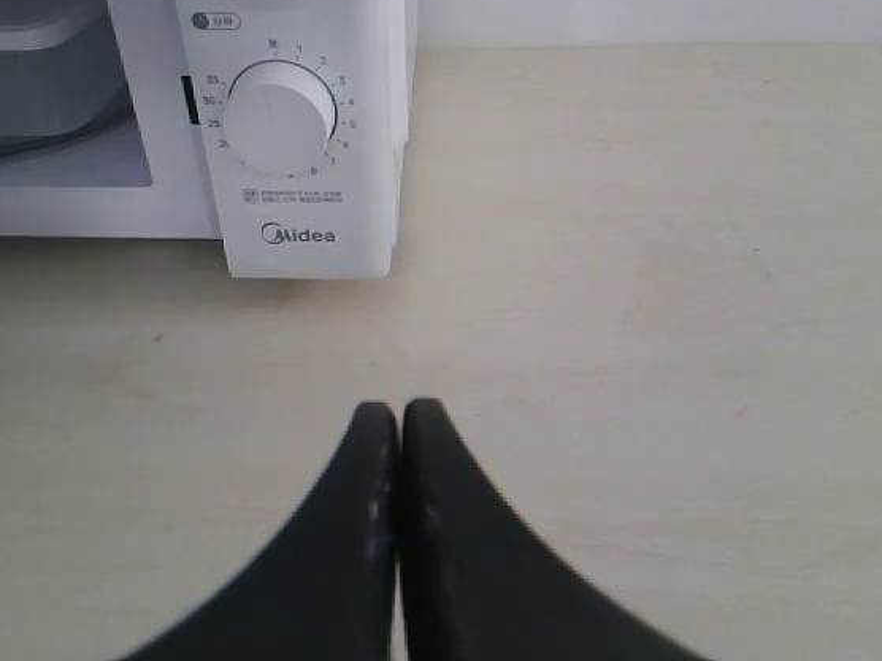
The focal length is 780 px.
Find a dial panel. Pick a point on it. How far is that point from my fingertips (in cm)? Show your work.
Where the fingertips would meet: at (398, 457), depth ≈ 12.0 cm
Dial panel: at (284, 121), depth ≈ 31.9 cm
Forward = object depth - fingertip depth = 31.9 - 12.0 = 19.9 cm
Right of the fingertips ≈ -4.7 cm
Down from the fingertips ≈ -8.4 cm
Straight-line distance = √(forward² + right² + down²) = √(19.9² + (-4.7)² + (-8.4)²) = 22.1 cm
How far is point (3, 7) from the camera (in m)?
0.417
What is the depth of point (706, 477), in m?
0.312
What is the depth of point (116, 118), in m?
0.456
